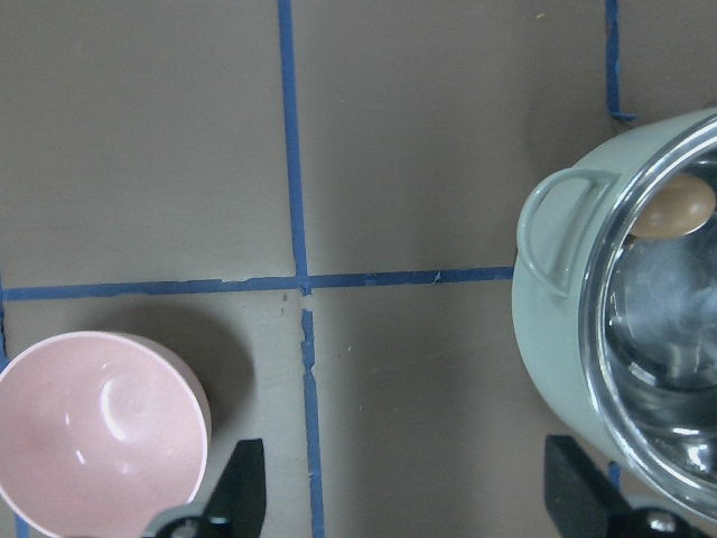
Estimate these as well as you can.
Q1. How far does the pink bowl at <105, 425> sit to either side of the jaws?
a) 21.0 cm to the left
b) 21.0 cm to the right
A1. a

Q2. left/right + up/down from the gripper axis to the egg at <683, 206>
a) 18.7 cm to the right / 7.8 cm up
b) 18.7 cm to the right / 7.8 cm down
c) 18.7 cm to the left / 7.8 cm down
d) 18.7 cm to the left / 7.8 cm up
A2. a

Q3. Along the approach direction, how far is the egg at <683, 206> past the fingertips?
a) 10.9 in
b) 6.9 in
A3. b

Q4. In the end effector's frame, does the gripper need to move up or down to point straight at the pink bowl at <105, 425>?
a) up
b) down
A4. b

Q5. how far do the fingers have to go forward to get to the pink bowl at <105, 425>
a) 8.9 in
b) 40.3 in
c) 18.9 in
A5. a

